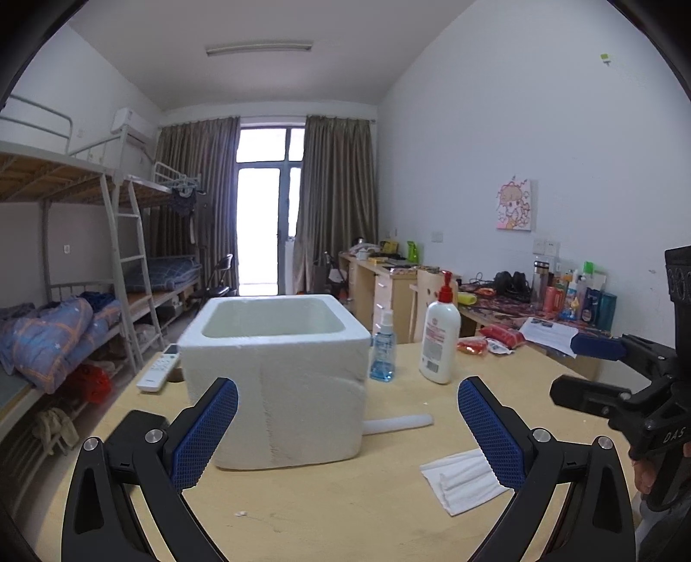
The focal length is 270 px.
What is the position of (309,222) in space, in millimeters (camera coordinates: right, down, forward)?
(-505, -1048, 3441)

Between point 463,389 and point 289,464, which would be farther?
point 289,464

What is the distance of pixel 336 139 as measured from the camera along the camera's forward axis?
326.7cm

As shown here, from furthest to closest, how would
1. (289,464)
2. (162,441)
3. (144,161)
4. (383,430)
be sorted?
(144,161) → (383,430) → (289,464) → (162,441)

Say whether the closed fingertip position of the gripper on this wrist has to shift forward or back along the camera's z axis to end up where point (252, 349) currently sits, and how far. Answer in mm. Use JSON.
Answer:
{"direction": "forward", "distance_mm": 77}

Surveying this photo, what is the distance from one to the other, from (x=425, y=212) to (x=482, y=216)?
0.82 m

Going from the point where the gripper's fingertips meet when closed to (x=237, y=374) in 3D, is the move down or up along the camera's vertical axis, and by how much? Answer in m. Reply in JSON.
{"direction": "down", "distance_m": 0.028}

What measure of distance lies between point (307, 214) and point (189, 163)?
190.7 centimetres

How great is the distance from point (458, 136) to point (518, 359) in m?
1.87

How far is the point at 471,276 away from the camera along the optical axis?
5.634 feet

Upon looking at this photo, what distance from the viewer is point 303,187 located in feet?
10.96

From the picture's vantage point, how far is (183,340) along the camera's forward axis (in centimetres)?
19.7

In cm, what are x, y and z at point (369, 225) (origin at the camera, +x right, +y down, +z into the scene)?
(30.6, -104.5, 361.8)

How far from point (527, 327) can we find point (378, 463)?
0.73m

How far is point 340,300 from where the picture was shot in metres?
2.97

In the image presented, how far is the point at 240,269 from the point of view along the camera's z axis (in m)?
3.59

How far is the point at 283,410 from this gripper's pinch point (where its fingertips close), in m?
0.13

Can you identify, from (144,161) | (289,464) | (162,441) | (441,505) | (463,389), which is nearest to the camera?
(162,441)

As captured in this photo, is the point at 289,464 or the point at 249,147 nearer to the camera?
the point at 289,464

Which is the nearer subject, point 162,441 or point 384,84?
point 162,441

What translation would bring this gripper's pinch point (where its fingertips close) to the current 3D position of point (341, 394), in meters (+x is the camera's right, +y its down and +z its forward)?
(-0.005, 0.054, 0.113)

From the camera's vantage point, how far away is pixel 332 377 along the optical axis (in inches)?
9.28

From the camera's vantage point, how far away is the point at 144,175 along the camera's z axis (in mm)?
2594

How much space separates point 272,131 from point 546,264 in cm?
380.3

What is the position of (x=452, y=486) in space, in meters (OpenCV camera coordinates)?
(0.112, 0.197, 0.217)

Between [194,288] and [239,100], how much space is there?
9.201ft

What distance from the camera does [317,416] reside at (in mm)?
242
